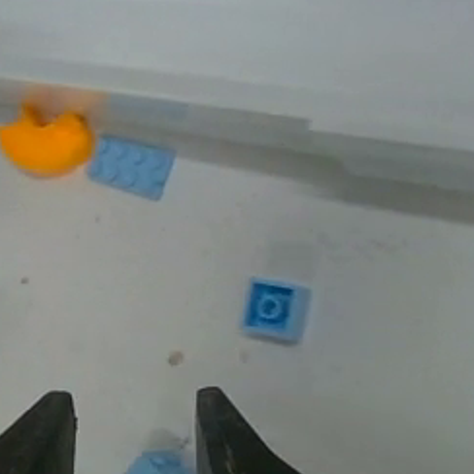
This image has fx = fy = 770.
> Does the small blue brick near x=129, y=166 appear somewhere other than left of the photo's centre?
1) no
2) yes
1)
> Is the small blue brick near x=129, y=166's center x pixel coordinate greater than the blue cube near x=276, y=311's?
1) yes
2) no
2)
